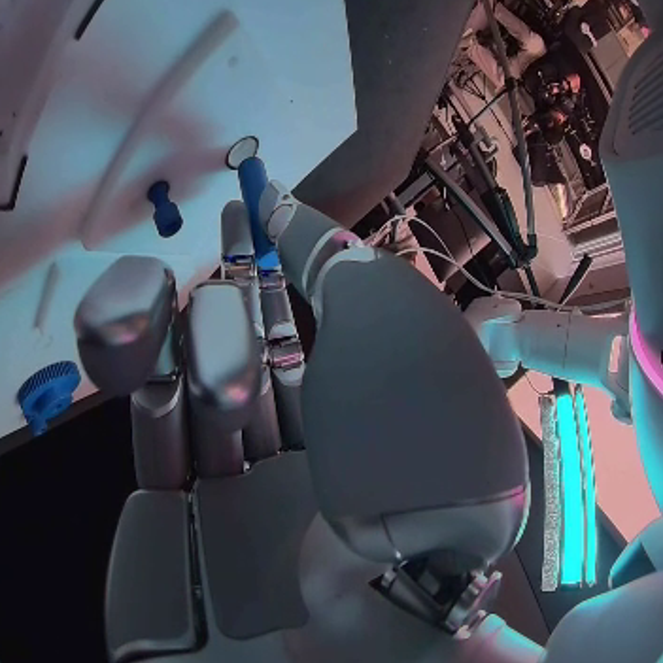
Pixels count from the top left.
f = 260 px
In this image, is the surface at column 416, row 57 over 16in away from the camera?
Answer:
No
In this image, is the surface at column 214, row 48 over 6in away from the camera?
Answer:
No
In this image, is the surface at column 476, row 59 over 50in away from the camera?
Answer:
Yes
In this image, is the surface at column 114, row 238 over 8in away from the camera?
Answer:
No
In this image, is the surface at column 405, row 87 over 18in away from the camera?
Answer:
No
